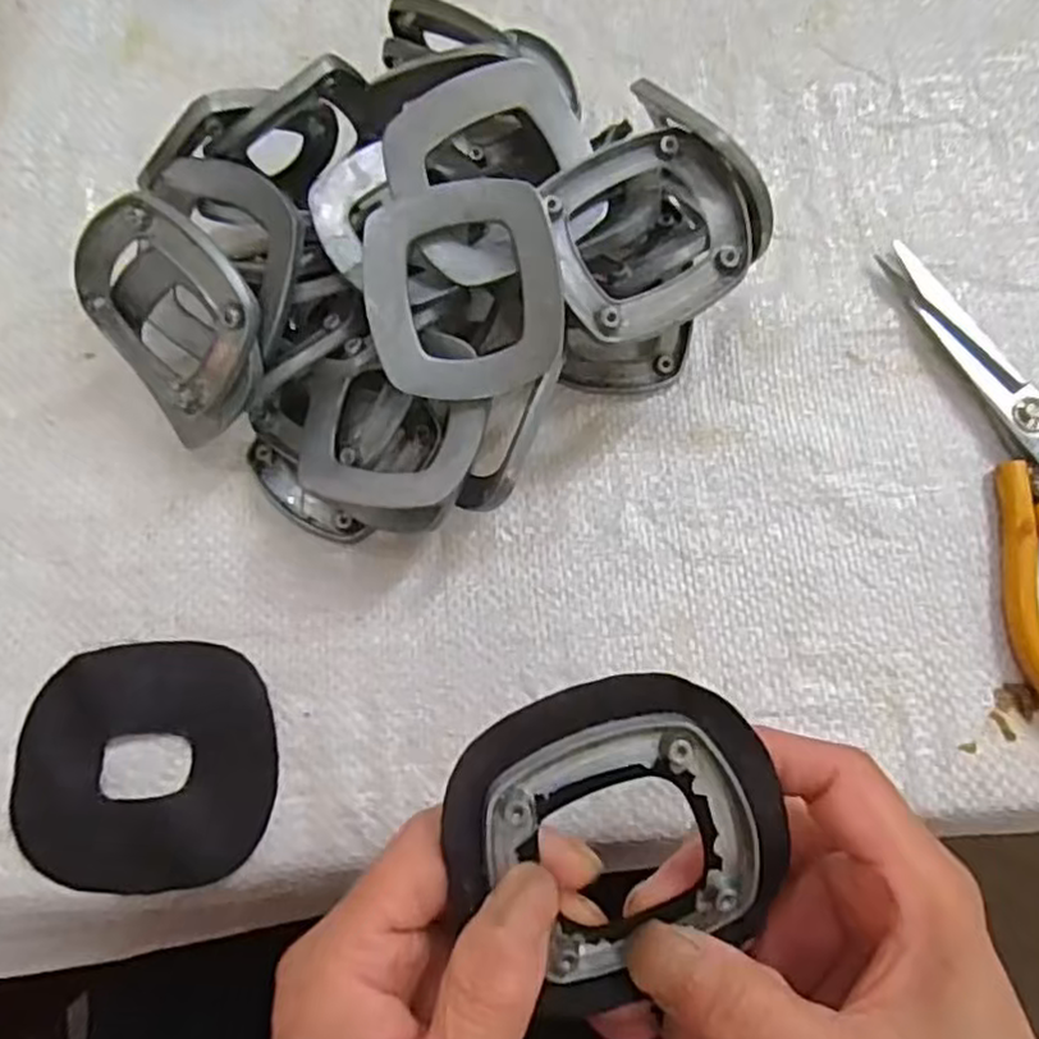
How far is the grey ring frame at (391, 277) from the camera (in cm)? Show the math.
Edge pixels: (460, 180), (460, 402)
Physical size ≈ 6.5 cm
Size in pixels = 402 - 180 = 222 px
Focal length ≈ 810 px
Depth = focal length × physical size / size in pixels = 810 × 6.5 / 222 = 23.7 cm
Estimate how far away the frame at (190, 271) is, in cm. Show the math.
Edge pixels: (94, 215), (240, 410)
Physical size ≈ 7.8 cm
Size in pixels = √((240 - 94)² + (410 - 215)²) = 244 px
Depth = focal length × physical size / size in pixels = 810 × 7.8 / 244 = 25.9 cm
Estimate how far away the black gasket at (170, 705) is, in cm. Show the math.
Edge pixels: (13, 771), (278, 771)
Physical size ≈ 8.5 cm
Size in pixels = 278 - 13 = 265 px
Depth = focal length × physical size / size in pixels = 810 × 8.5 / 265 = 26.0 cm
